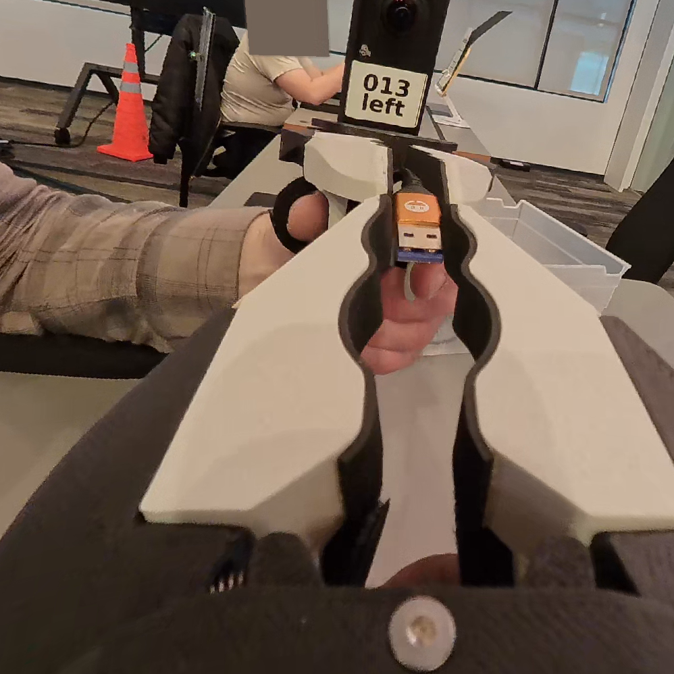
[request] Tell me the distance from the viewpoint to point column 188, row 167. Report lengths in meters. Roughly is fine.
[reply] 2.33 metres
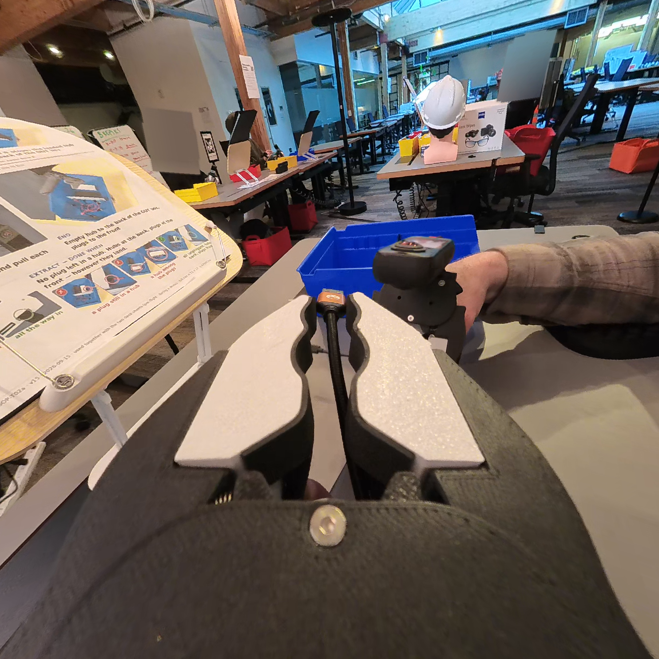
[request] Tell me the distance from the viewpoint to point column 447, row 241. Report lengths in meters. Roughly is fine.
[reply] 0.24 metres
